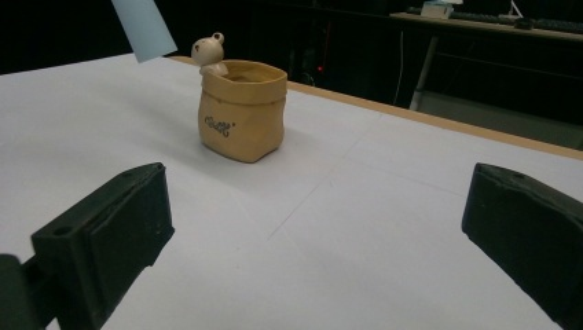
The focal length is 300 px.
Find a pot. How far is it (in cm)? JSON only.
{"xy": [242, 109], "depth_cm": 25.3}
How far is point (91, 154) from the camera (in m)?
0.27
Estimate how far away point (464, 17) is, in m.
1.14
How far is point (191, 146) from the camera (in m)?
0.30
